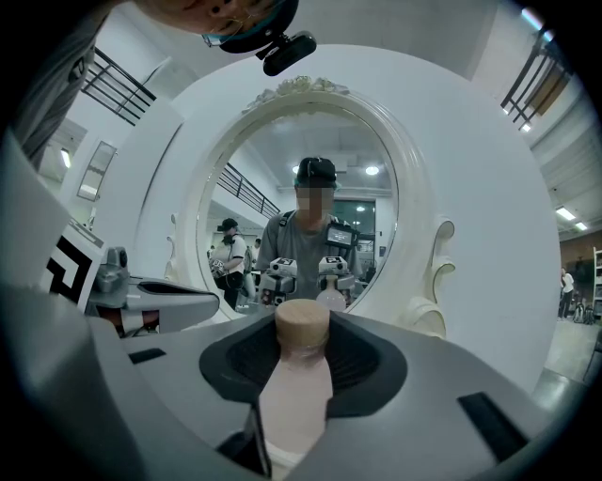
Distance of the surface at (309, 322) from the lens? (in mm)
I'd say 83 millimeters.
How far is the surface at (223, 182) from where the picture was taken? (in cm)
Roughly 369.0 centimeters from the viewpoint.
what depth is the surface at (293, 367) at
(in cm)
Looks like 8.9 centimeters.
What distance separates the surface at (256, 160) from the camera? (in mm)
The surface at (256, 160) sits about 4204 millimeters away.
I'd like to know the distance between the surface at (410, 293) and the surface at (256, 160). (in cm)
It's about 518.2 centimeters.
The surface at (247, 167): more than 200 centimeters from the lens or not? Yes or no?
yes
